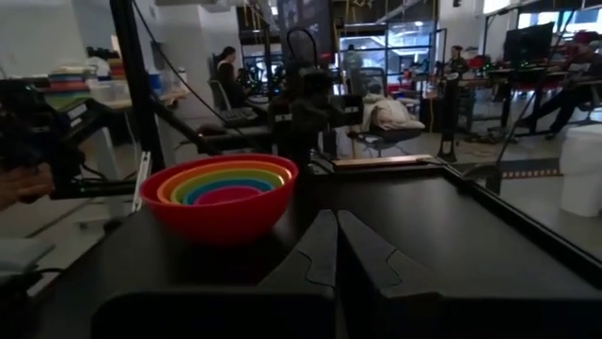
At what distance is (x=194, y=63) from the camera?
4.782 meters

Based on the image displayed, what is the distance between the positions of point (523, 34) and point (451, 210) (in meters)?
4.143

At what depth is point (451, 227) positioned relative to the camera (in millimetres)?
521

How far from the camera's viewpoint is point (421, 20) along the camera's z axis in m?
4.934

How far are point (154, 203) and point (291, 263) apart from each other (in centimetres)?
40.6

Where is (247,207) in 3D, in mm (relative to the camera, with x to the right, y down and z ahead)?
(-77, 52, 432)

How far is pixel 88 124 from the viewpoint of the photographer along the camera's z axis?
0.831 m

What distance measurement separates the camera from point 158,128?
74.4 cm

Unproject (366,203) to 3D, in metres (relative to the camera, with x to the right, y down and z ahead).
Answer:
(0.132, 0.068, 0.627)

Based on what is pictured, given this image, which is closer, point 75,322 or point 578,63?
point 75,322

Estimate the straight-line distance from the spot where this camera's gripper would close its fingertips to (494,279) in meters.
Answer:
0.393

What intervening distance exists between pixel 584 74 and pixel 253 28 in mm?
4526

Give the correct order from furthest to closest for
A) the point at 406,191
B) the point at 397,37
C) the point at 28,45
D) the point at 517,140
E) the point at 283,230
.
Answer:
1. the point at 397,37
2. the point at 517,140
3. the point at 28,45
4. the point at 406,191
5. the point at 283,230

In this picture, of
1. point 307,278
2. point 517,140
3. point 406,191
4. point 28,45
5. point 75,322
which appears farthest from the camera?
point 517,140

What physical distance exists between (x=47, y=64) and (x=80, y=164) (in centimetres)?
375.1

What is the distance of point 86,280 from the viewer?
0.443 metres

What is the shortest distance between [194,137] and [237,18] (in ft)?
15.612

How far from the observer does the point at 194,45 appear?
186.27 inches

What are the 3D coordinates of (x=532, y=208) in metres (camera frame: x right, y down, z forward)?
(1.748, 0.287, 2.285)

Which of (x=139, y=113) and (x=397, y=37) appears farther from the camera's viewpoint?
(x=397, y=37)

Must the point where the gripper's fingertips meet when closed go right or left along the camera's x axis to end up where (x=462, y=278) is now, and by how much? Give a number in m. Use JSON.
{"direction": "right", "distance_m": 0.202}

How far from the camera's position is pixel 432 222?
53.8 centimetres

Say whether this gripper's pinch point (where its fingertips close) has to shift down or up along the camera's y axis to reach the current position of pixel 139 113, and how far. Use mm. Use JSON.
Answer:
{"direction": "up", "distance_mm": 153}

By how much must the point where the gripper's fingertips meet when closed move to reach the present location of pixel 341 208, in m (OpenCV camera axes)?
(0.069, 0.058, 0.506)

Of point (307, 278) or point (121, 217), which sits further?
point (121, 217)

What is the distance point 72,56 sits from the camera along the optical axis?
3573 mm

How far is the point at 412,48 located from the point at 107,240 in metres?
5.353
